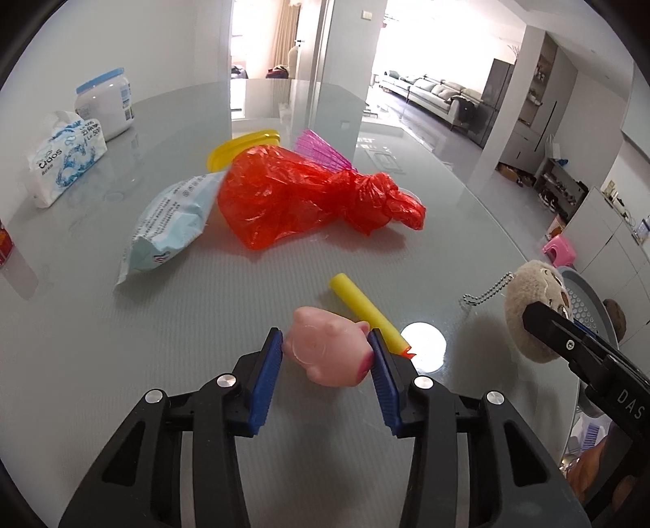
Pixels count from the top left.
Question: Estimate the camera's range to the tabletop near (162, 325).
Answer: Maybe 13.3 cm.

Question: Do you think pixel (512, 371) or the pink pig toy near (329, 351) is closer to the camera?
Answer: It looks like the pink pig toy near (329, 351) is nearer.

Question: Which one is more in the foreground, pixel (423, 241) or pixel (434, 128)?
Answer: Going with pixel (423, 241).

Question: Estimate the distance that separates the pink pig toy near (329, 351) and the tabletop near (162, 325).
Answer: Somewhere around 11.1 cm.

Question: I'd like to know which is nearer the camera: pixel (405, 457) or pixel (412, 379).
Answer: Pixel (412, 379), it seems.

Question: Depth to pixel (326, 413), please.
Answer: 11.9 cm.

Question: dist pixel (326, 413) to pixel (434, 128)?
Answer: About 436.8 cm, straight-line.

